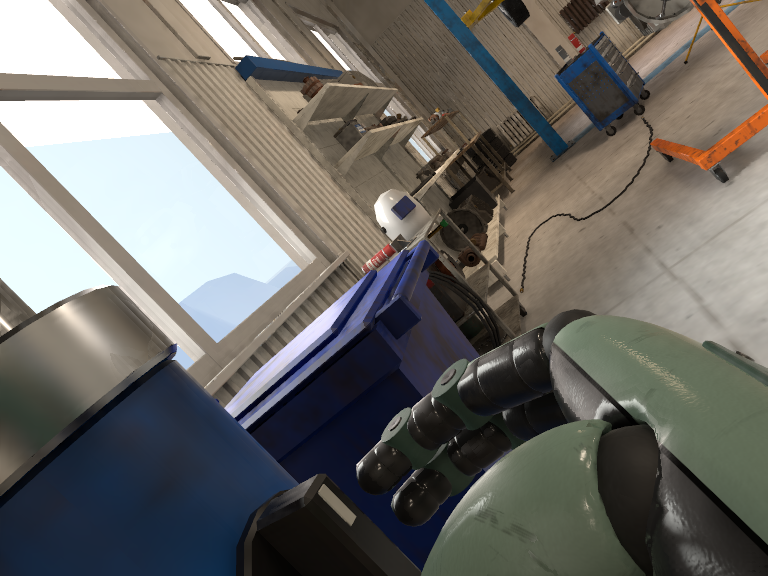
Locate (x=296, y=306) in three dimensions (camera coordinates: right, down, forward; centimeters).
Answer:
(-39.0, 8.3, 256.0)

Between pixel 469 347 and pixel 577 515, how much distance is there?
121.3 cm

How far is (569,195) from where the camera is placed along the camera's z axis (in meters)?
5.117

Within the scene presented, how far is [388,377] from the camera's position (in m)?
0.857

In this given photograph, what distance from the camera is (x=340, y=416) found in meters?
0.888

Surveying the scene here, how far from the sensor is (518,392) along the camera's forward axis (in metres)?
0.129

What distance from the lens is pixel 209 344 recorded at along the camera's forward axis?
214.6 centimetres

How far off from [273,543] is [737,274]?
232.5 cm

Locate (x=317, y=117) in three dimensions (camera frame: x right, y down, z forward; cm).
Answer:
(-54.2, -138.9, 467.7)

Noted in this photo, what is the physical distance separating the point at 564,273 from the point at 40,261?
13889mm

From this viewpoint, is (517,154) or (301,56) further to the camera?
(517,154)

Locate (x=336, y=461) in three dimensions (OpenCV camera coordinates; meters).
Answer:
(-0.076, 0.276, 0.914)

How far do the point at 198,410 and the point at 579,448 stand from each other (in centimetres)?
13.0

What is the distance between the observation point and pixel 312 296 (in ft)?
9.359

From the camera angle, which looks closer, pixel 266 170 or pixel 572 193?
pixel 266 170

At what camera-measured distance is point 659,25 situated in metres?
2.994

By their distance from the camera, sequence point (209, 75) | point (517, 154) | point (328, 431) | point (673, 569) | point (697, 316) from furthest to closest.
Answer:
point (517, 154), point (209, 75), point (697, 316), point (328, 431), point (673, 569)

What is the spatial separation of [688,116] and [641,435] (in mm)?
4943

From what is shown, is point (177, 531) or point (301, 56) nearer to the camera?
point (177, 531)

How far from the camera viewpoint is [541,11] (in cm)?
1039.1

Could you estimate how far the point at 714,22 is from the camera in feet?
8.466

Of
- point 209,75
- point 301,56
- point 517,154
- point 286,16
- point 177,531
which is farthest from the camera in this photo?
point 517,154

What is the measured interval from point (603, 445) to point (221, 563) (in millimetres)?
119
